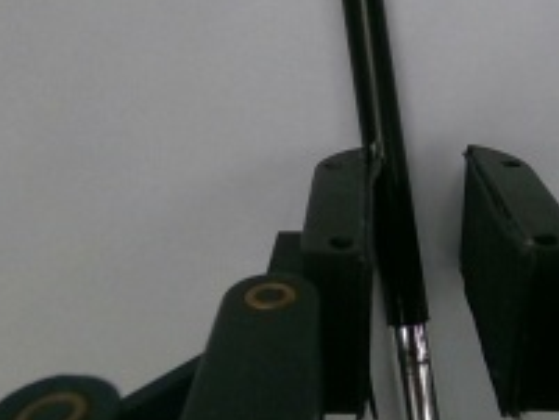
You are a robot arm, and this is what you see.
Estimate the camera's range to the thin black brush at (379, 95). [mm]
Around 107 mm.

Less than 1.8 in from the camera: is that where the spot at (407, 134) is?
No.

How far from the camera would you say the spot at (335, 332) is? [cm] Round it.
Around 7 cm.

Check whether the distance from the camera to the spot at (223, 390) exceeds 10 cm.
No.

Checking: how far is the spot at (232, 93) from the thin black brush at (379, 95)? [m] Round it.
Around 0.03 m.

